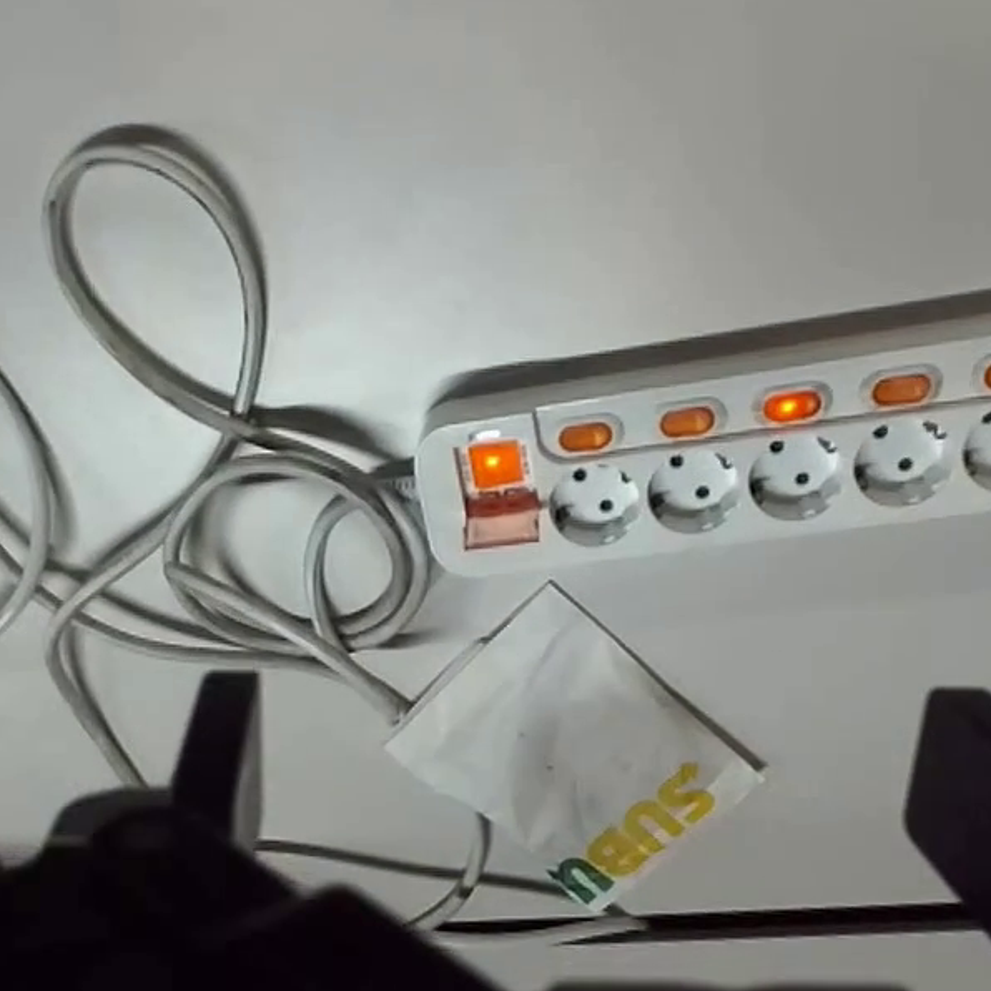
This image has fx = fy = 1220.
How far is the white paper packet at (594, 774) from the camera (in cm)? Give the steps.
Physical span ≈ 15.5 cm
Edges: (459, 658), (676, 845)
Apparent span = sqrt((676 - 459)^2 + (845 - 658)^2) = 286 px
Distance from the camera = focal length * physical span / apparent span = 1220 * 15.5 / 286 = 66.1 cm
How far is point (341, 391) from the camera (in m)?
0.564
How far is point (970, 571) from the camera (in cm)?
56.4
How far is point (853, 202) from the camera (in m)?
0.497
